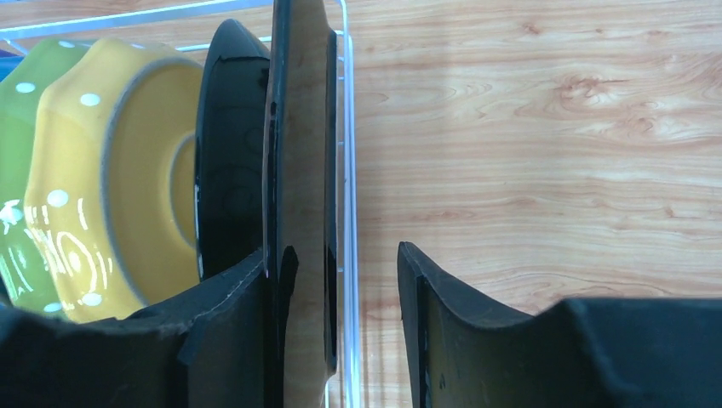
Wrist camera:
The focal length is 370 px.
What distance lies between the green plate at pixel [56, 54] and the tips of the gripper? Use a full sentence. The gap between the jaw tips and the green plate at pixel [56, 54] is about 17.8 centimeters.
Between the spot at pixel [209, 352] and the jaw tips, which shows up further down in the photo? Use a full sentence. In the photo, the spot at pixel [209, 352] appears further down.
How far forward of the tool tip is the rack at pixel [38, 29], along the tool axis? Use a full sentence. Looking down the gripper's axis, the fingertips are behind the rack by 18.5 centimeters.
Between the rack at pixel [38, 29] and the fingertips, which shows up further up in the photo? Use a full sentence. The rack at pixel [38, 29] is further up in the photo.
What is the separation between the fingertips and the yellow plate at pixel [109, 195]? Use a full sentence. The yellow plate at pixel [109, 195] sits 11.0 centimeters from the gripper's fingertips.
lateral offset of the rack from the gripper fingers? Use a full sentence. The sideways correction needed to align the end effector with the rack is 22.8 centimeters to the left.
